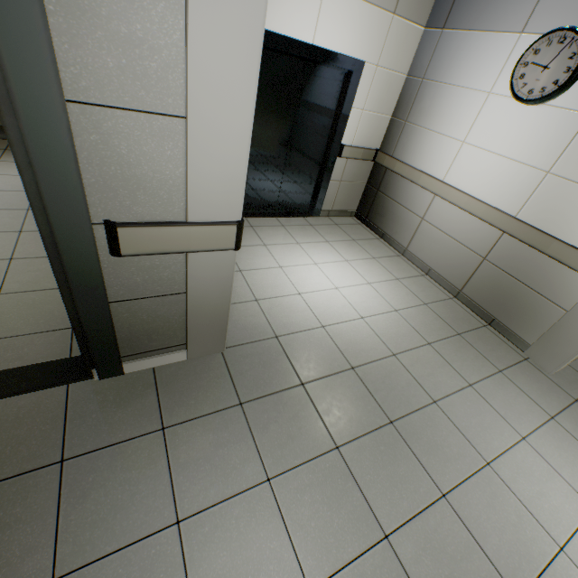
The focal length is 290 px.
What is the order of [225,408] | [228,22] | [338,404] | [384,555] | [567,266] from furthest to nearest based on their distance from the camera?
1. [567,266]
2. [338,404]
3. [225,408]
4. [384,555]
5. [228,22]

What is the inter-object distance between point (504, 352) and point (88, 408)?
12.4ft

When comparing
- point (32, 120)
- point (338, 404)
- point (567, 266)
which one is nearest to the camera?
point (32, 120)

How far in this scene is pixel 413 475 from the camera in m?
1.88

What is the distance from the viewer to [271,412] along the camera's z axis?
201cm

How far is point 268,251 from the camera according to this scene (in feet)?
12.0

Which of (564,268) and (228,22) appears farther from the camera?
(564,268)

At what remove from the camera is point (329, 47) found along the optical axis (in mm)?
3371

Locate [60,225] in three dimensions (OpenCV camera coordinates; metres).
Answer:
(-1.00, -0.28, 1.26)

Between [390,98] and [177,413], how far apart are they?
15.4 ft

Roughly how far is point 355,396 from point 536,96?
329 cm

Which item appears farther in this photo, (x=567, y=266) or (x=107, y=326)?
(x=567, y=266)

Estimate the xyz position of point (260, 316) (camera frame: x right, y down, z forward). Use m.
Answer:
(-0.27, 0.26, 2.72)

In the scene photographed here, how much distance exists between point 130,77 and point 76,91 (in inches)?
7.7

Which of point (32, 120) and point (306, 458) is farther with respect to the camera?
point (306, 458)

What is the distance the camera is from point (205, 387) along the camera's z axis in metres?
2.05

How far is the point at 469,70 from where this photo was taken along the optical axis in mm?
3309

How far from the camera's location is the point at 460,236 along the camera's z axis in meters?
3.62

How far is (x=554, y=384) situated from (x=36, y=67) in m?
4.30

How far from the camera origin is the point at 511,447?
220cm

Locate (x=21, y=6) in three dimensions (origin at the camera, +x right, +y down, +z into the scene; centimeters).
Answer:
(-79, -84, 86)

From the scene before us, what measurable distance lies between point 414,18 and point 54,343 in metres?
5.18

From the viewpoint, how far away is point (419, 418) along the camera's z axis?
2.23 metres
